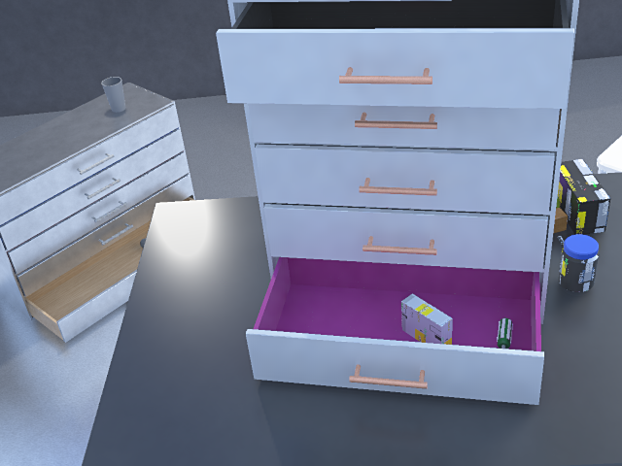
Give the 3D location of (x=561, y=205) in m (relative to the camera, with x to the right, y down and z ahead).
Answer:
(0.540, -0.060, 1.770)

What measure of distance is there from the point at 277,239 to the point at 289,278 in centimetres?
15.5

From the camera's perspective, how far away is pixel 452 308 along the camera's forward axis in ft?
5.090

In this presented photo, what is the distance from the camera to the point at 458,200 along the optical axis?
1369 millimetres

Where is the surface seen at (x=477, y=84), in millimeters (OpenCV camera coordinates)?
(230, -205, 1134)

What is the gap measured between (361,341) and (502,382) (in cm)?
23.9

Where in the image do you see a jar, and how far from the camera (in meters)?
[578, 263], 1.523 meters

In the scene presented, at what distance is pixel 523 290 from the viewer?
5.054ft

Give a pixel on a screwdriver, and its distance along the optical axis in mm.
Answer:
(504, 333), 1454 mm

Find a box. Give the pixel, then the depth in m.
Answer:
(582, 198), 1.665 m

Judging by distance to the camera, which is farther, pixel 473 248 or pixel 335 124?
pixel 473 248

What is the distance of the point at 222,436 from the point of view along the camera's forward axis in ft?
4.495

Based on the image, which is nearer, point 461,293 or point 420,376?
point 420,376

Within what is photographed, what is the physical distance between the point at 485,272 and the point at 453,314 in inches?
3.87

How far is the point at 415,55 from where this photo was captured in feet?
3.692

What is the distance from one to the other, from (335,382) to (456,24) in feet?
2.092

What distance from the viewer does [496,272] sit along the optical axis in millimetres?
1526

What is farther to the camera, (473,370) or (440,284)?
(440,284)

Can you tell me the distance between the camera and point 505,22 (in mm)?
1336

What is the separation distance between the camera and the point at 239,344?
5.055 ft
